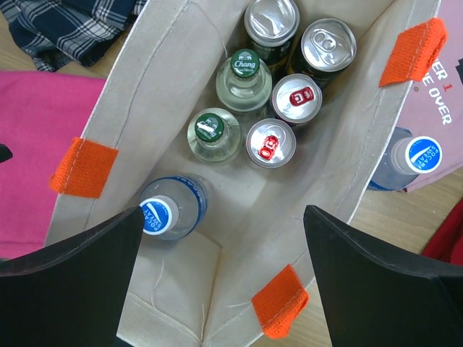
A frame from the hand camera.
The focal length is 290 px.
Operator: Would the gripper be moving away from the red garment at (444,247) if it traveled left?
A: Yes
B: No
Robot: A
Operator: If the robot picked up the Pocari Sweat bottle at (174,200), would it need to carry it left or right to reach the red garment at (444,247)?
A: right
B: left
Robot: A
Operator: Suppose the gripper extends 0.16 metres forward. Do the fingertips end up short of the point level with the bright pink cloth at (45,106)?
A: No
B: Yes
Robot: B
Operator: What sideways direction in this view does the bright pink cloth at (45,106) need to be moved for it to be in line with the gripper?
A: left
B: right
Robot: B
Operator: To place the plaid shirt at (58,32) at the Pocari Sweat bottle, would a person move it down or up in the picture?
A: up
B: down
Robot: B
